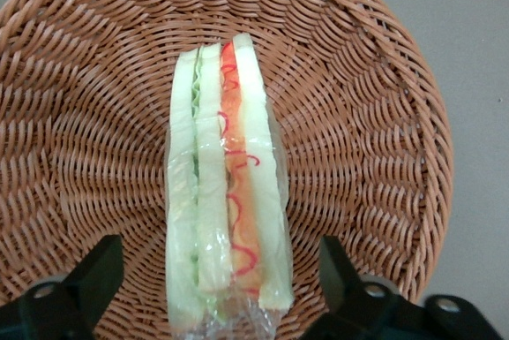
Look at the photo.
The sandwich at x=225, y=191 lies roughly four centimetres from the fingertips.
